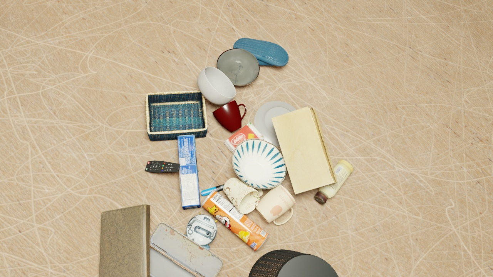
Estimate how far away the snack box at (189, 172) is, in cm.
109.1
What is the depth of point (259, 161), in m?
1.08
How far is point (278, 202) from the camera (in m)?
1.04
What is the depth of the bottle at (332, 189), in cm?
114.7
